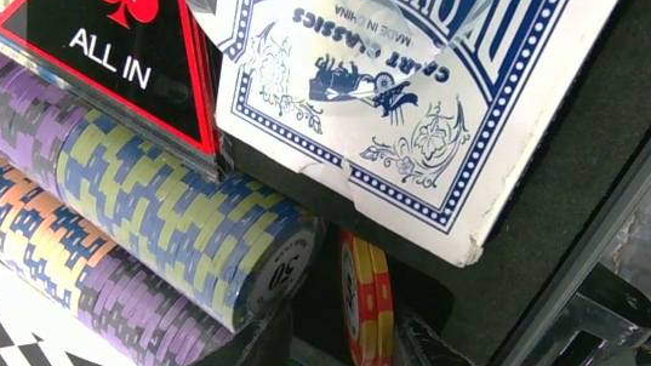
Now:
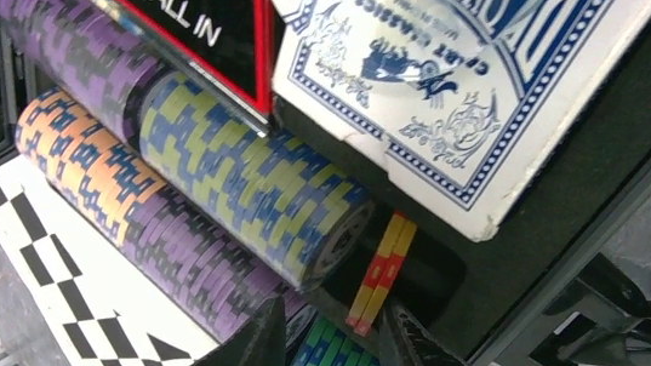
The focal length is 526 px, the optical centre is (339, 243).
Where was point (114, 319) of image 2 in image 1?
[35, 343]
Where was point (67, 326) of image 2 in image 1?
out of view
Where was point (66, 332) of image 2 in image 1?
out of view
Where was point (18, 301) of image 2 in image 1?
out of view
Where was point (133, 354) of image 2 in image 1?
out of view
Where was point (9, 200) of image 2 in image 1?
out of view
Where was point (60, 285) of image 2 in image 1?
out of view
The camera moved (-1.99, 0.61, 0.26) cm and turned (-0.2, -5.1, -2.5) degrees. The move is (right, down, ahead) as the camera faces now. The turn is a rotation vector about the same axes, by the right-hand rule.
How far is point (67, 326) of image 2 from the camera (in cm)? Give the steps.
Same point in image 1: out of view, so can't triangulate
Estimated depth ≈ 45.3 cm
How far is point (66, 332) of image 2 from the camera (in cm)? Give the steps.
Same point in image 1: out of view, so can't triangulate
Estimated depth ≈ 46.2 cm
